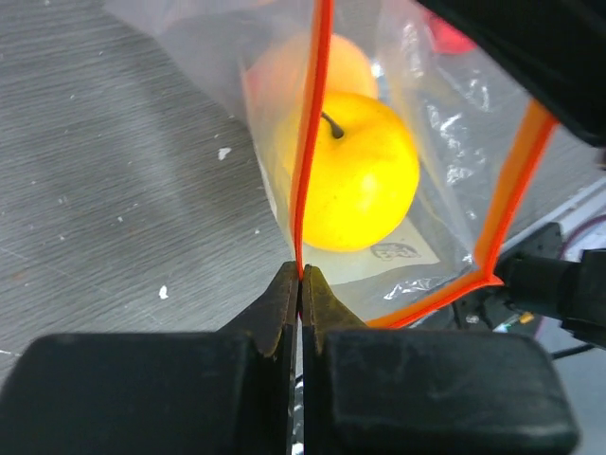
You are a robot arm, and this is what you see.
Which is the more faraway one, the surface at 287,305 or the surface at 89,291?
Answer:
The surface at 89,291
From where this photo was taken, how far away is the surface at 470,297?
Answer:
39.1 centimetres
Range to the surface at 269,439?
Answer:
6.3 centimetres
how far apart the surface at 89,291 and the surface at 269,439
Answer:
21.5 centimetres
Which one is closer to the lens, the surface at 208,291 or the surface at 72,112, in this image?
Answer:
The surface at 72,112
Is the surface at 20,194 more distant from the camera than 10 centimetres? (yes/no)
Answer:
Yes
Could you tell me how far apart the surface at 208,291 and the surface at 20,194 really are?
Answer:
12.9 centimetres
